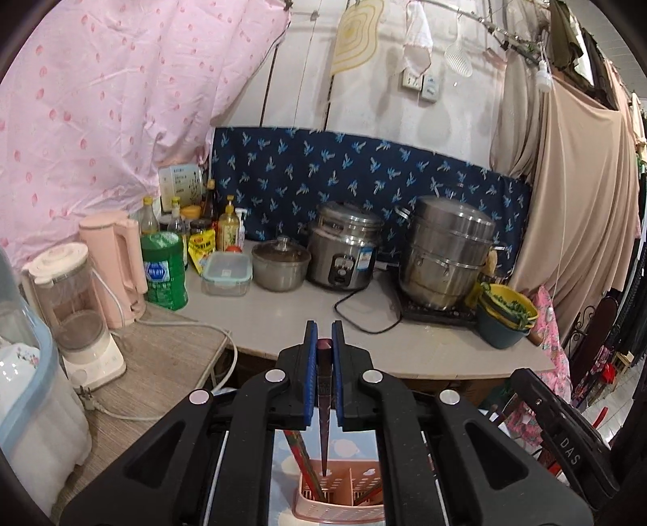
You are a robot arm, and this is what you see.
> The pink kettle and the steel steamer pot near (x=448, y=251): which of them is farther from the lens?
steel steamer pot
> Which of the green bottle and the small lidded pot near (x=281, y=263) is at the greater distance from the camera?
small lidded pot
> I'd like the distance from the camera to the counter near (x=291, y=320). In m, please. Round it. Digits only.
0.65
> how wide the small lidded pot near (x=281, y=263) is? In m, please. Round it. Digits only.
0.18
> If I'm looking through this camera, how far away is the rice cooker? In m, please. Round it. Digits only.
0.74
